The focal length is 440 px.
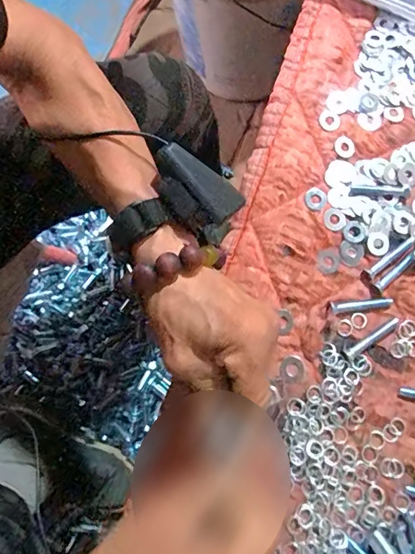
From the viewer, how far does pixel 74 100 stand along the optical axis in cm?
33.0

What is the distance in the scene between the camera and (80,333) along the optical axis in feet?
2.631

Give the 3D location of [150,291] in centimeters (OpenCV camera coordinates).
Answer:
(-3.8, 0.7, 31.3)

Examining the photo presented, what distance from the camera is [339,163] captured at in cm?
42.1

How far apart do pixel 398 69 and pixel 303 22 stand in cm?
11.5

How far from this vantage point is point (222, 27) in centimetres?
70.5

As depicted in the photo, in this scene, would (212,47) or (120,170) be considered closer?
(120,170)

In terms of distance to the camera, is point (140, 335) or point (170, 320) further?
point (140, 335)

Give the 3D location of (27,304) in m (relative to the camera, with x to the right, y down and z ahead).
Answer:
(-0.308, 0.039, 0.817)

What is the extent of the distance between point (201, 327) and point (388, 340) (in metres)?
0.190

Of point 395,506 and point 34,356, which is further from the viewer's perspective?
point 34,356

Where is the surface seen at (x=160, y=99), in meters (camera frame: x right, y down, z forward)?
(-0.042, -0.157, 0.372)

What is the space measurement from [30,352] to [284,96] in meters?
0.599

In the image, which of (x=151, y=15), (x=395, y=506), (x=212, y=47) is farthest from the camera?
(x=151, y=15)

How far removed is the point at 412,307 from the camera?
1.299 feet

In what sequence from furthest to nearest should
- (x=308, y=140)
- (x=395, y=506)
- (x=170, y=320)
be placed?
(x=308, y=140) → (x=395, y=506) → (x=170, y=320)

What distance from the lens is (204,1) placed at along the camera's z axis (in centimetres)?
63.7

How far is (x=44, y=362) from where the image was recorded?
79.0 cm

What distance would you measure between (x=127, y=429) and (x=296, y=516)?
1.434 feet

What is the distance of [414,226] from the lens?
40.4cm

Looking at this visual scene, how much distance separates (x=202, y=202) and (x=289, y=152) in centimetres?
14.6

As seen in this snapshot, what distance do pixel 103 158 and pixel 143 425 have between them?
1.810 ft

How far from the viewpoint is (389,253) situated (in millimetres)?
405
